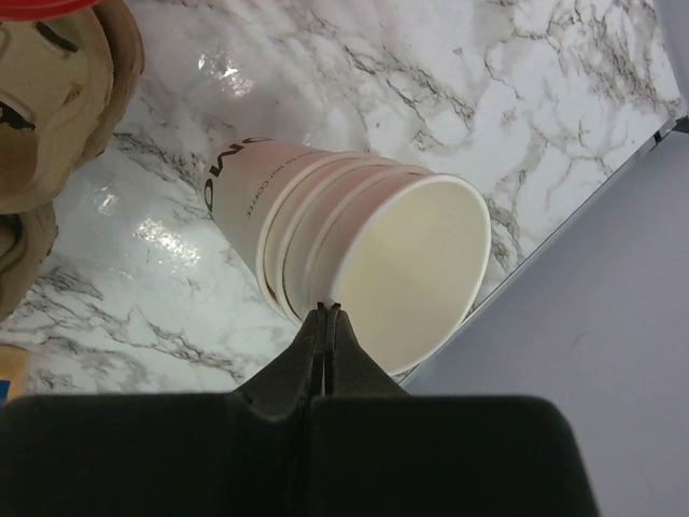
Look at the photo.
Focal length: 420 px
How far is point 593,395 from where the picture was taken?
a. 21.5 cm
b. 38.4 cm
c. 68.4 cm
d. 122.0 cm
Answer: b. 38.4 cm
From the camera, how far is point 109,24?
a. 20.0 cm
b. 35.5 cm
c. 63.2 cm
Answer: a. 20.0 cm
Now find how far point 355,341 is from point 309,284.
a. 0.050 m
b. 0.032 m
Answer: a. 0.050 m
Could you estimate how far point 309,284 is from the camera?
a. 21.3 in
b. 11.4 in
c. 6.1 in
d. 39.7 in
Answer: c. 6.1 in
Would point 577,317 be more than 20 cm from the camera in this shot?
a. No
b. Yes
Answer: b. Yes
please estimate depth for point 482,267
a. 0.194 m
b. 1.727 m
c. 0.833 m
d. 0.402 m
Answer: a. 0.194 m
